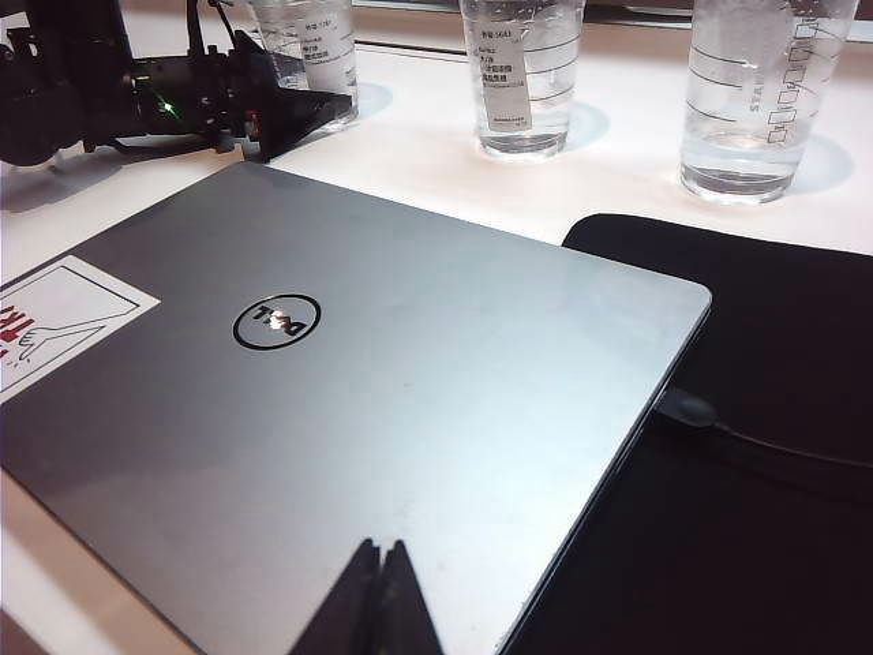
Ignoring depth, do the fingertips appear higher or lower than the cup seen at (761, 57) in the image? lower
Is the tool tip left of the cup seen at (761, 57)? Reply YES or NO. YES
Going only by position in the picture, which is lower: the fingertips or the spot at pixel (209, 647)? the spot at pixel (209, 647)
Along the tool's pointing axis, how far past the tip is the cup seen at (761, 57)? roughly 28.2 centimetres
